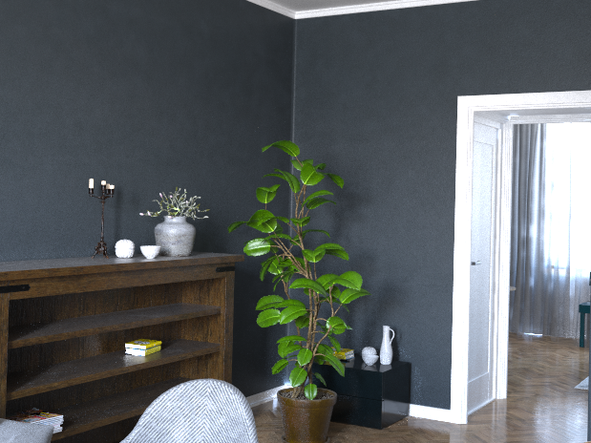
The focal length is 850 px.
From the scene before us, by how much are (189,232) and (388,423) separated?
1986mm

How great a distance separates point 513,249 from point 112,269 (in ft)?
23.3

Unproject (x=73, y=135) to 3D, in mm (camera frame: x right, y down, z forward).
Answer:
(-1217, -475, 4628)

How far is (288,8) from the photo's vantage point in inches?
255

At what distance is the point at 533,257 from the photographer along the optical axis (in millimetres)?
10262

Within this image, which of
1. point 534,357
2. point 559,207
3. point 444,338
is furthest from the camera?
point 559,207

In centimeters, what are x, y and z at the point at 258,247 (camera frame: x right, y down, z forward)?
(-24, 17, 550)

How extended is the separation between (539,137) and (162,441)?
798 cm

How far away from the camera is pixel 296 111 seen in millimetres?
6616

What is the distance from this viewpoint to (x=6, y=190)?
4.24 meters

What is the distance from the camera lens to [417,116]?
240 inches

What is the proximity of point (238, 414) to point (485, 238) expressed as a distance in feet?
12.3

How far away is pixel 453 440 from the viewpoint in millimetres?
5494

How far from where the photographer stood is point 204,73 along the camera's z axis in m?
5.63

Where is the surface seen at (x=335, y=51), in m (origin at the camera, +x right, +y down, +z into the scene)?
(0.31, -1.30, 6.44)

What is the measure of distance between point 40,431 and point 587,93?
13.0 feet

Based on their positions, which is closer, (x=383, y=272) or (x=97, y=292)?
(x=97, y=292)

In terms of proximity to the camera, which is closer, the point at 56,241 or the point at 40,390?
the point at 40,390

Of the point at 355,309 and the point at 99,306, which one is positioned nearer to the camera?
the point at 99,306

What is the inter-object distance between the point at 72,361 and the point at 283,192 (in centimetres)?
245

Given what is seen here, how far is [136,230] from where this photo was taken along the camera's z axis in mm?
5098

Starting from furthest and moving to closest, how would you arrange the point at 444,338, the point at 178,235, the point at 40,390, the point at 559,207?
1. the point at 559,207
2. the point at 444,338
3. the point at 178,235
4. the point at 40,390

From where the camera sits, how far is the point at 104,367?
4.46m
